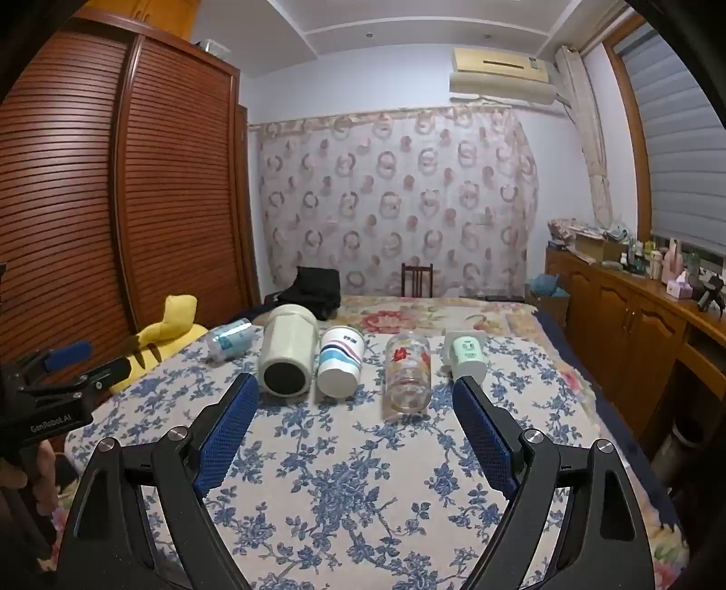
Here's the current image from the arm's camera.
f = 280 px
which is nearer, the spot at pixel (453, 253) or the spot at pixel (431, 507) the spot at pixel (431, 507)
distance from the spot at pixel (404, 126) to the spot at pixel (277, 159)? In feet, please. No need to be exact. 4 feet
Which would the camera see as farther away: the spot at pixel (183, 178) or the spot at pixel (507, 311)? the spot at pixel (507, 311)
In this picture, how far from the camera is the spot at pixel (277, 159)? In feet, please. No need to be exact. 7 feet
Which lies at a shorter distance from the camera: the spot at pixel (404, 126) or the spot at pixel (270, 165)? the spot at pixel (404, 126)
